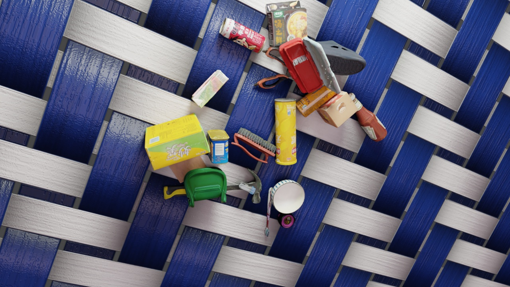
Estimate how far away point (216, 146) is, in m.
1.103
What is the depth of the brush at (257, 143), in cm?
118.3
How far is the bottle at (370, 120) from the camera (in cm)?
127.2
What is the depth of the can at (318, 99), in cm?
119.0
